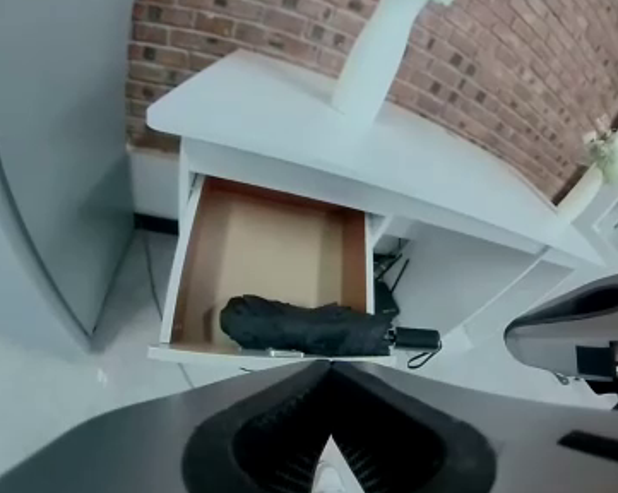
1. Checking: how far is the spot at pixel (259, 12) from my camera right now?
From the viewpoint of this photo, the spot at pixel (259, 12) is 55.3 centimeters away.
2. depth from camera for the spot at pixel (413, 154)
In this image, the depth of the spot at pixel (413, 154) is roughly 40.5 centimeters.
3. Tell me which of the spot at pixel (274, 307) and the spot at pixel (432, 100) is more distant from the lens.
In terms of distance to the camera, between the spot at pixel (274, 307) and the spot at pixel (432, 100) the larger belongs to the spot at pixel (432, 100).
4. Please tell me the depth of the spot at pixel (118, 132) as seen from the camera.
The picture puts the spot at pixel (118, 132) at a depth of 64.2 centimeters.
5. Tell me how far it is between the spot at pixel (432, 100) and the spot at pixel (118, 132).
A straight line from the spot at pixel (432, 100) to the spot at pixel (118, 132) would be 102.8 centimeters long.
